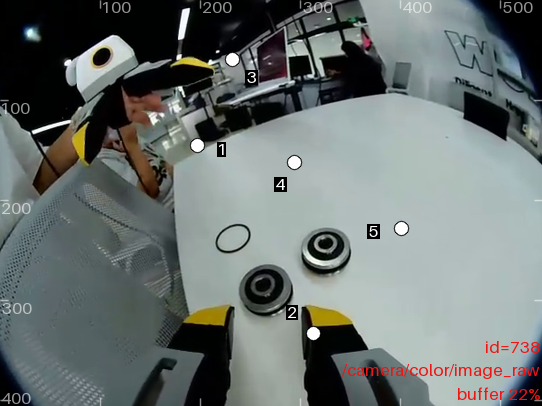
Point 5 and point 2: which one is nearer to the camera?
Point 2
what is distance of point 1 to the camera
346.2 cm
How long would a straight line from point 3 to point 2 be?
568.4 cm
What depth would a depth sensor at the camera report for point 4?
32.2 cm
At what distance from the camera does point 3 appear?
402.5 cm
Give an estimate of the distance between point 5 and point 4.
20.8 cm
